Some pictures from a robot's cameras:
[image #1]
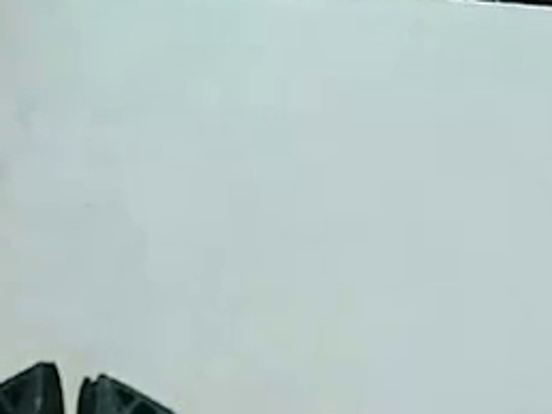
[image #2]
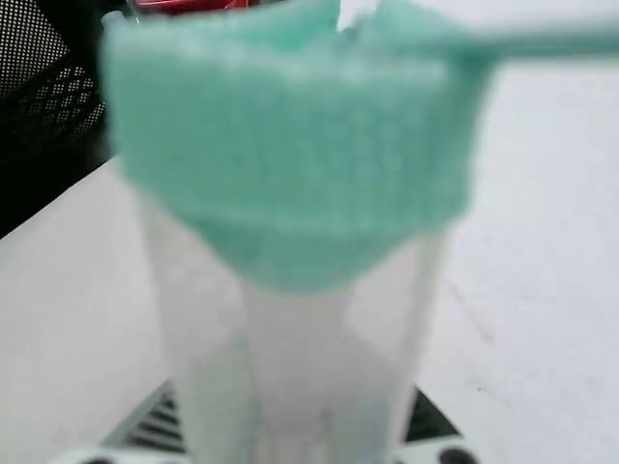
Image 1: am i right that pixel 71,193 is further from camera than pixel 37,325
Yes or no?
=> yes
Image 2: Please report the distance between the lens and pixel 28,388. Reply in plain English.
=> Pixel 28,388 lies at roughly 24.6 cm from the camera.
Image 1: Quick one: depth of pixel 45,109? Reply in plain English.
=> Looking through the camera, pixel 45,109 is about 36.7 cm away.
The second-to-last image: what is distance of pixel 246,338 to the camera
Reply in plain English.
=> The distance between the lens and pixel 246,338 is 30.2 cm.
